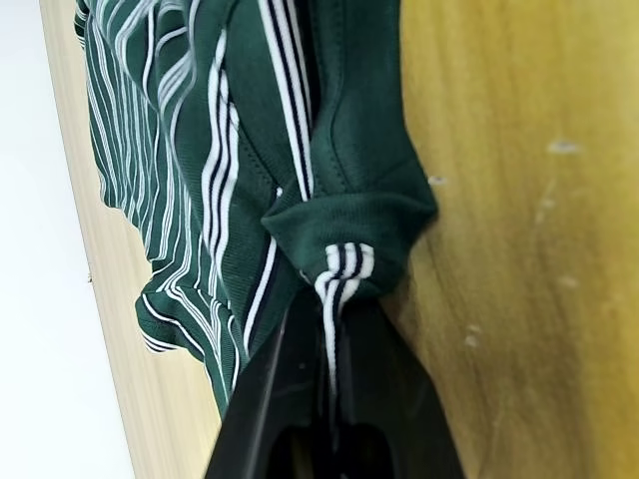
Tell me how far into the scene pixel (360, 111) sits, measured from the camera. Use m. Leave out the unit.
0.071
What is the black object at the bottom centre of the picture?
The gripper's jaws
What distance separates the T-shirt located at (339, 250) from the camera? Use m. Leave out the unit.
0.072
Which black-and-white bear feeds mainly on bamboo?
The giant panda
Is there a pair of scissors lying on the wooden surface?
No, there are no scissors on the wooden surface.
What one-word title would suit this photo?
Laundry
If you stretched a string from pixel (242, 54) straight to the T-shirt located at (339, 250), how long would it be? Use m. Leave out the unit.
0.059
How far from pixel (402, 106) is pixel (360, 111)? Use m. Leave out the unit.
0.010
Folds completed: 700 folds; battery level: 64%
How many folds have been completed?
700 folds
